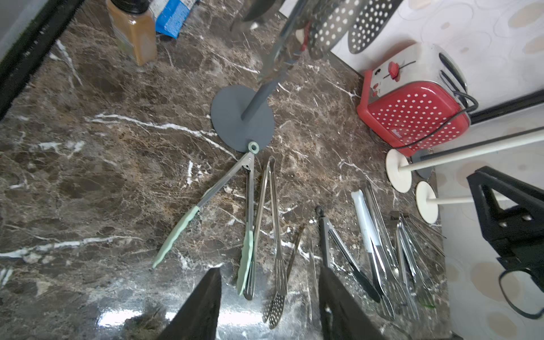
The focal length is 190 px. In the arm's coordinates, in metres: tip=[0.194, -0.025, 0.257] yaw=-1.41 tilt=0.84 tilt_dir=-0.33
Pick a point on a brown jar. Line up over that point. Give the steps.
Brown jar: at (131, 16)
Spot straight below the gripper: (198, 238)
Offset right in the picture ≈ -0.119 m
Offset up in the picture ≈ 0.266 m
Picture right, in the arm's axes = (cos(yaw), sin(yaw)) = (cos(-1.41), sin(-1.41)) = (0.160, -0.987)
Picture up, in the arm's axes = (-sin(yaw), cos(yaw)) = (0.987, 0.160)
Move = offset right × picture right + offset up × picture up = -0.119 × (0.160, -0.987) + 0.266 × (0.987, 0.160) = (0.244, 0.160) m
Target = tip + move = (0.194, -0.025) + (0.244, 0.160) = (0.438, 0.135) m
Distance to move = √(0.244² + 0.160²) = 0.292 m
Lined up to begin with (within 0.02 m)? 0.292 ≥ 0.02, so no
